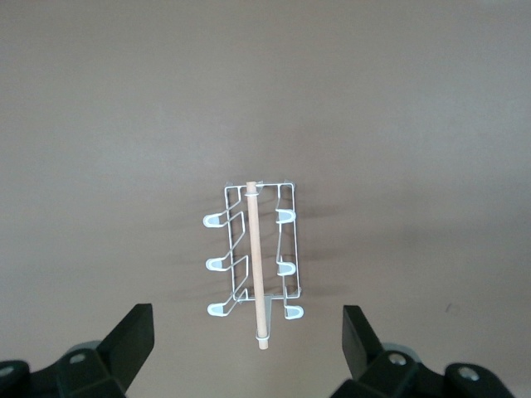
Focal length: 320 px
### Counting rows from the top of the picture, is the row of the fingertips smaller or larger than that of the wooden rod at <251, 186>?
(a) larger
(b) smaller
a

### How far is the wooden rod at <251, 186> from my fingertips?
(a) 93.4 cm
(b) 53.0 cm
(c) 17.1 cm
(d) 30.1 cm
d

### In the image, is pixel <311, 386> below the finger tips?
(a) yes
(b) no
a

